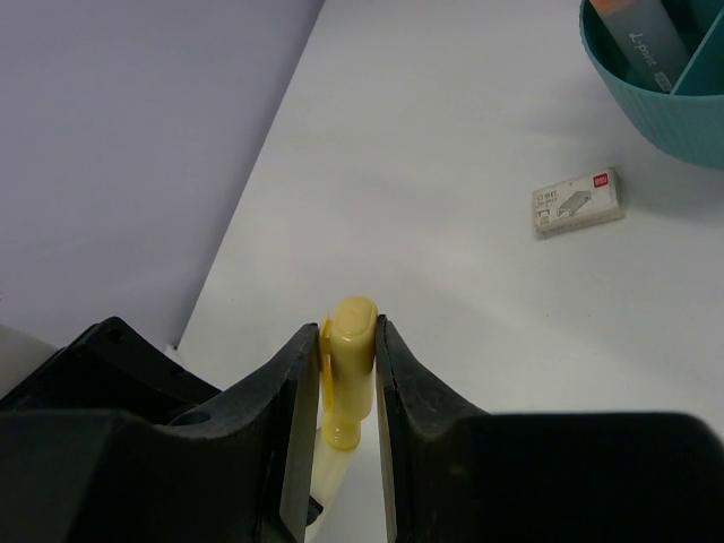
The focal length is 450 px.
Taking depth into account, what's the distance between the spot at column 394, row 391 and the spot at column 82, row 122?
(1) 15.2 inches (2) 40.3 inches (3) 9.4 inches (4) 24.8 inches
-> (4) 24.8 inches
Which of these two is further from the camera: the spot at column 361, row 381, the spot at column 470, row 291?
(1) the spot at column 361, row 381 (2) the spot at column 470, row 291
-> (2) the spot at column 470, row 291
Tell me how far into the scene the spot at column 329, row 27 sits, measured from the camera.
(1) 36.7 inches (2) 54.7 inches (3) 24.6 inches
-> (3) 24.6 inches
What distance is the spot at column 103, row 265 from the camera at?
(1) 5.2 inches (2) 11.3 inches (3) 24.7 inches
-> (3) 24.7 inches
I want to know how far the spot at column 394, row 391 is from the camera.
(1) 6.1 inches (2) 10.9 inches (3) 3.4 inches (4) 19.4 inches
-> (3) 3.4 inches
